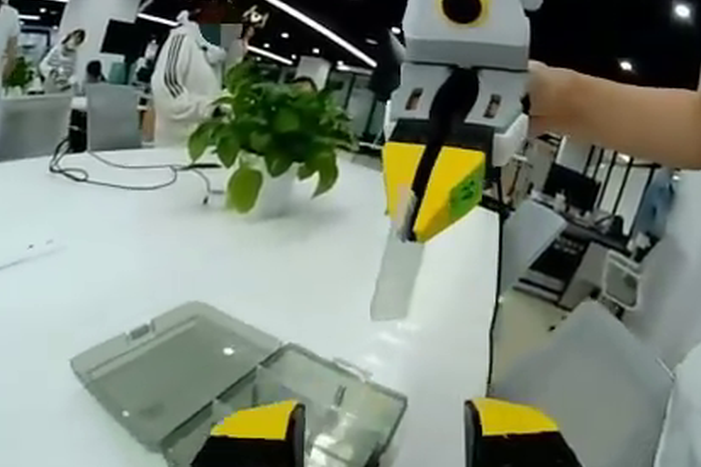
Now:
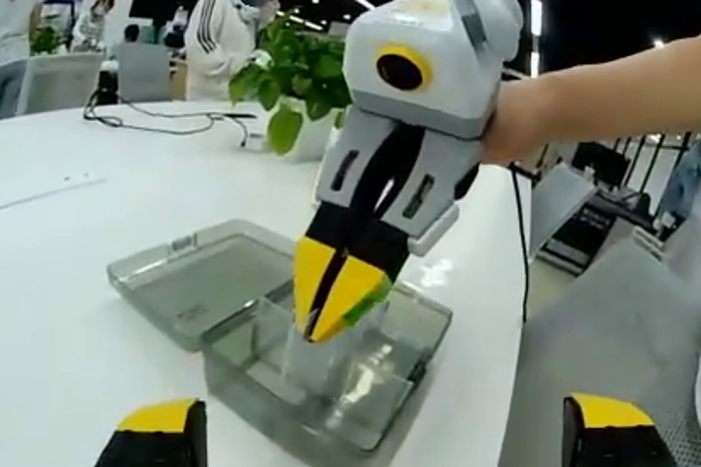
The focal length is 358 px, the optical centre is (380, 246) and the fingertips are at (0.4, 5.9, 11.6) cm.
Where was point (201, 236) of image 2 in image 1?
[159, 323]
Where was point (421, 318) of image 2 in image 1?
[376, 404]
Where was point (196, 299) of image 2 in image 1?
[155, 397]
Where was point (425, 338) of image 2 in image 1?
[380, 426]
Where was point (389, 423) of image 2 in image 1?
out of view
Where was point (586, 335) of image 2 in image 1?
[549, 400]
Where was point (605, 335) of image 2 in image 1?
[566, 407]
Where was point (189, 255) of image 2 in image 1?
[148, 342]
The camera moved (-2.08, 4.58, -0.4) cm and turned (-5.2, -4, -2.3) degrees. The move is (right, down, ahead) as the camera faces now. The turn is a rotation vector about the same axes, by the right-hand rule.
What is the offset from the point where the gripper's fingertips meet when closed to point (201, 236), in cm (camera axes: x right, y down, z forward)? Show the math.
In image 1: (159, 323)
Lens distortion: too large to triangulate
Depth ≈ 30.0 cm
Right of the camera ≈ -16.5 cm
Down from the camera ≈ -0.8 cm
From the fingertips = (right, down, depth) - fingertips = (-16.5, -0.8, 30.0) - (0.4, 5.9, 11.6) = (-16.9, -6.7, 18.4) cm
Between the fingers? no
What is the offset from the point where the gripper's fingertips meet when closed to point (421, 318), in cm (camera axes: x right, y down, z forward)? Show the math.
In image 1: (376, 404)
Lens distortion: too large to triangulate
Depth ≈ 28.7 cm
Right of the camera = (x - centre x) × depth / focal length = (421 - 380) × 28.7 / 358 = 3.3 cm
Down from the camera = (y - centre y) × depth / focal length = (318 - 246) × 28.7 / 358 = 5.8 cm
From the fingertips = (right, down, depth) - fingertips = (3.3, 5.8, 28.7) - (0.4, 5.9, 11.6) = (2.9, -0.1, 17.1) cm
Between the fingers? no
